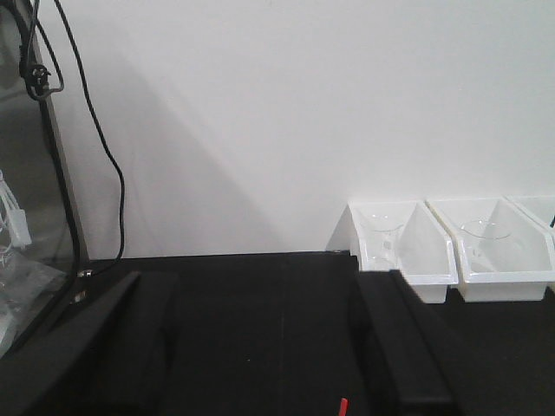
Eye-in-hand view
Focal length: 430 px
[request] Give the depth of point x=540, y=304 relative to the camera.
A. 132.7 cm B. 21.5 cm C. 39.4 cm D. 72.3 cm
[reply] D
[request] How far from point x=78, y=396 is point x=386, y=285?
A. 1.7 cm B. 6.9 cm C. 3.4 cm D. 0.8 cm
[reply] B
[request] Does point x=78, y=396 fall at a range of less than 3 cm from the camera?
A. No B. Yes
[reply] A
